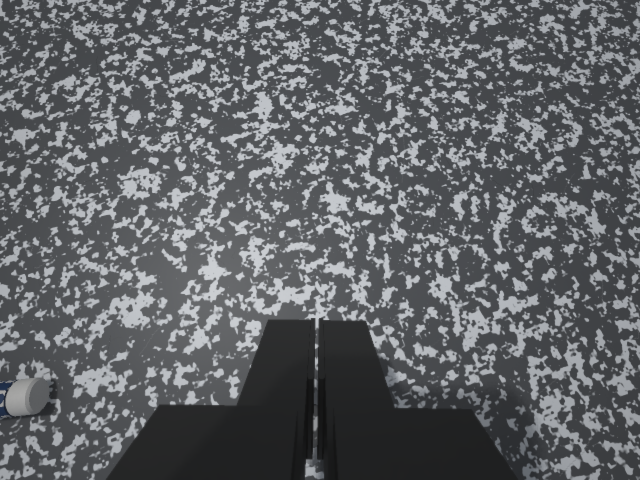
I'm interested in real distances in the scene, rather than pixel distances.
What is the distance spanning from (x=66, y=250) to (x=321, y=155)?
0.455 ft

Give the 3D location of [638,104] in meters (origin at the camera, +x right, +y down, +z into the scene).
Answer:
(0.190, -0.081, 0.225)

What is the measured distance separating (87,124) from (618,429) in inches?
12.07

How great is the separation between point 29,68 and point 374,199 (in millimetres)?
214

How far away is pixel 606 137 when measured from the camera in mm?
217

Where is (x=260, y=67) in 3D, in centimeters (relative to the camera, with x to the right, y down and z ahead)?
(-3.5, -10.3, 22.5)

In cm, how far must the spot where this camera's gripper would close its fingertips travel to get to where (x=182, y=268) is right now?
9.6

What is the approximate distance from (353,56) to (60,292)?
20.5cm

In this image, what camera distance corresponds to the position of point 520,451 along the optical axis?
0.167m

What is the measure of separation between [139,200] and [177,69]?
0.278 feet

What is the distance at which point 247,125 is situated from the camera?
213 mm

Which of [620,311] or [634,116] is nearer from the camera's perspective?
[620,311]

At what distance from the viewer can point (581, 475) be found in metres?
0.165

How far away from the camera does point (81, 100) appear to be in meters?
0.214

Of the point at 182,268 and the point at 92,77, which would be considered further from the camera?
the point at 92,77

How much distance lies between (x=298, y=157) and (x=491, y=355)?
140 millimetres

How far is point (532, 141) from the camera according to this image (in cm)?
21.5

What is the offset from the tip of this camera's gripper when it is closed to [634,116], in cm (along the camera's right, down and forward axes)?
(18.6, -10.8, 10.1)

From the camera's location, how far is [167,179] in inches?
7.92

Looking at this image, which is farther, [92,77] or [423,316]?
[92,77]

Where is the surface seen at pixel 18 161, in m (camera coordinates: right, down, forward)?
(-0.161, -0.042, 0.202)

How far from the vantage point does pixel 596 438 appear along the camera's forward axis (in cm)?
16.9

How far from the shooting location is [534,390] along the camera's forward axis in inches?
6.88

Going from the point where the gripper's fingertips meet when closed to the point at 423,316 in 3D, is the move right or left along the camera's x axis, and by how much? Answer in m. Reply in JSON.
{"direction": "right", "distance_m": 0.051}
